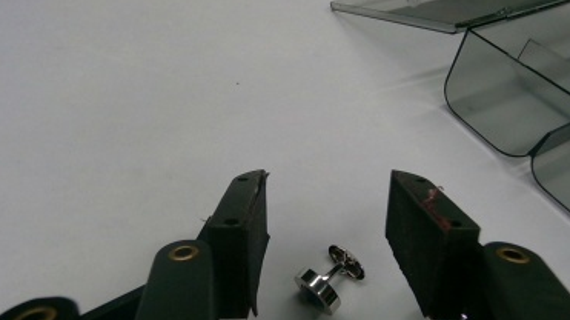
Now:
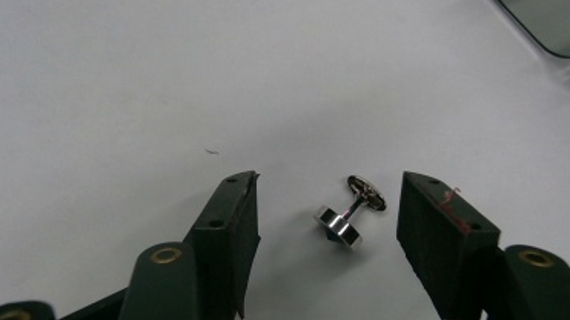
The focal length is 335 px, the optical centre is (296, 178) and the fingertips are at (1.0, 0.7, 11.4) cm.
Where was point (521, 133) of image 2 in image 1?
[487, 216]
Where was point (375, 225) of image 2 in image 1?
[354, 294]
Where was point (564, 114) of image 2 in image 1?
[523, 202]
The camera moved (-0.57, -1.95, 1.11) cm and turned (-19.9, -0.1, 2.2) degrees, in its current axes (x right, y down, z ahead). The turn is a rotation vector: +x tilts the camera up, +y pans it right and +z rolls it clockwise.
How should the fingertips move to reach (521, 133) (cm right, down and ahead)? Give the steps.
In image 1: (487, 216)
Lens distortion: small
With the camera's turn undone = (487, 216) rotated by (19.9, 0.1, -2.2) degrees = (492, 90)
Parallax in y = 90 - 133 = -43 px
Pixels from centre = 90 - 178 = -88 px
Depth = (focal length * move down - pixels from centre * move ahead) / parallax = (335 * (-1.95) - (-88) * 1.11) / (-43) = (-653.25 - (-97.68)) / (-43) = -555.57 / (-43) = 12.9 cm
Right of the camera: about 8.8 cm
Down from the camera: about -1.8 cm
Offset = (right, down, depth) - fingertips = (8.8, -1.8, 12.9) - (1.0, 0.7, 11.4) = (7.8, -2.5, 1.5) cm
Would the fingertips close on that exact spot? no
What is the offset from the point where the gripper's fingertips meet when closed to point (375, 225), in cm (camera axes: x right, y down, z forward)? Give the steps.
In image 1: (354, 294)
Lens distortion: small
With the camera's turn undone = (354, 294) rotated by (19.9, 0.1, -2.2) degrees = (353, 171)
Parallax in y = 171 - 225 = -54 px
Pixels from centre = 171 - 178 = -7 px
Depth = (focal length * move down - pixels from centre * move ahead) / parallax = (335 * (-1.95) - (-7) * 1.11) / (-54) = (-653.25 - (-7.77)) / (-54) = -645.48 / (-54) = 12.0 cm
Right of the camera = (x - centre x) * depth / focal length = (375 - 296) * 12.0 / 335 = 2.8 cm
Down from the camera = (y - centre y) * depth / focal length = (225 - 178) * 12.0 / 335 = 1.7 cm
Offset = (right, down, depth) - fingertips = (2.8, 1.7, 12.0) - (1.0, 0.7, 11.4) = (1.8, 1.0, 0.6) cm
Would the fingertips close on that exact spot? maybe
